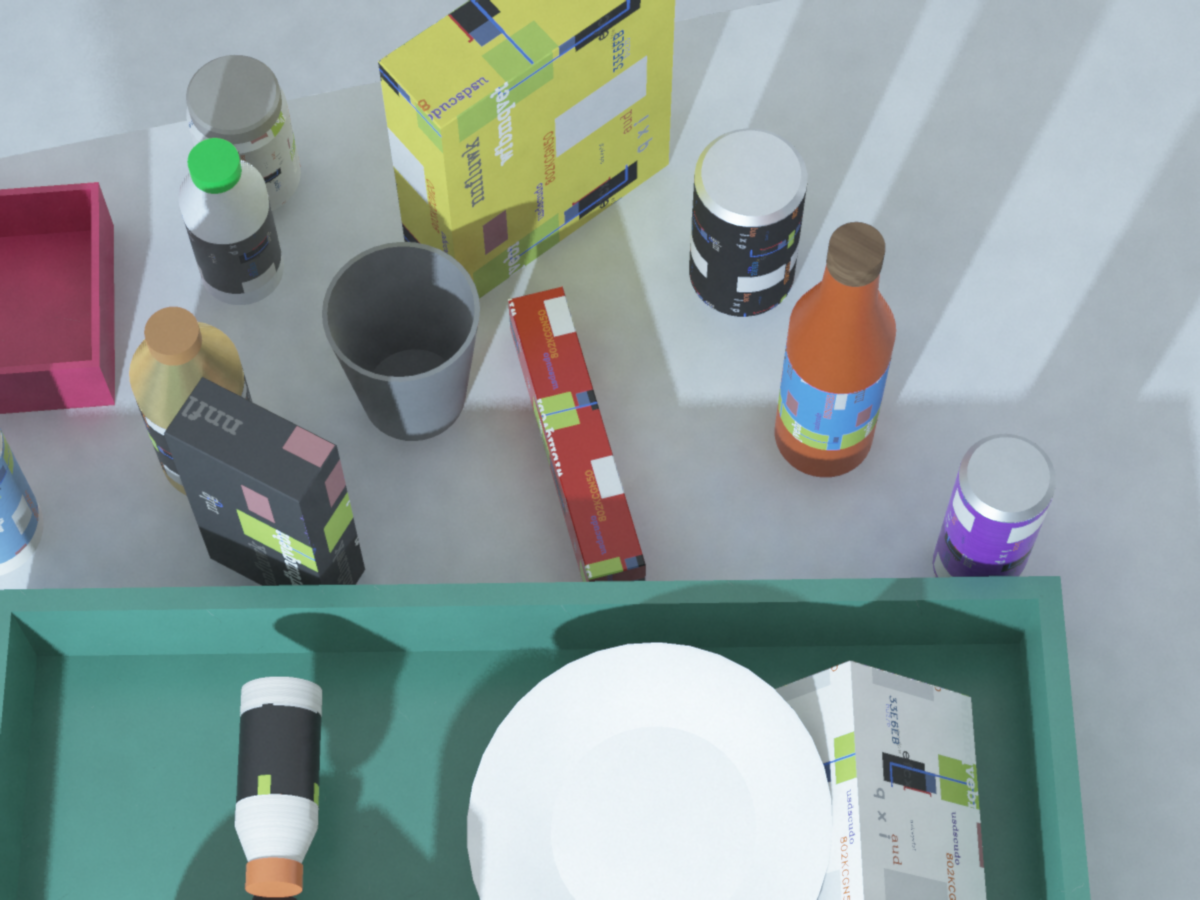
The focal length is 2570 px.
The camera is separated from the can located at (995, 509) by 1.39 metres.
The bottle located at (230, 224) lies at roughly 1.51 metres from the camera.
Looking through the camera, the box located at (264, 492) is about 1.36 metres away.
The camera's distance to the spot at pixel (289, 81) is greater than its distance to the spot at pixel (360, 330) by 1.09 metres.
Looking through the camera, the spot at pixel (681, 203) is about 1.63 metres away.
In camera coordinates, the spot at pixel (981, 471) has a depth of 1.40 metres.
